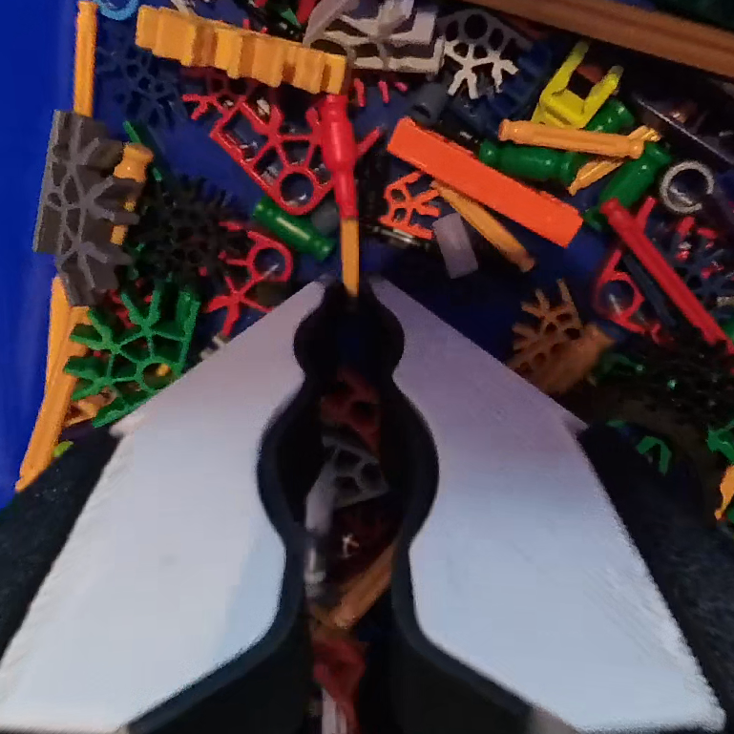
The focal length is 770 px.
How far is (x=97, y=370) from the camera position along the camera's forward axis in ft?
0.528

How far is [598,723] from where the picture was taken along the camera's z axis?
0.207 ft

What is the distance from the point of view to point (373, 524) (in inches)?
6.61

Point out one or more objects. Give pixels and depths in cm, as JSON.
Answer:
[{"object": "thin orange rod", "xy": [349, 251], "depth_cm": 14.1}, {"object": "green snowflake connector", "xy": [138, 346], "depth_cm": 16.2}]

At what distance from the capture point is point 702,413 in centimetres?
14.4

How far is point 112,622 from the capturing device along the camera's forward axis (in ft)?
0.235

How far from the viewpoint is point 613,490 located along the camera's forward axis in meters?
0.087
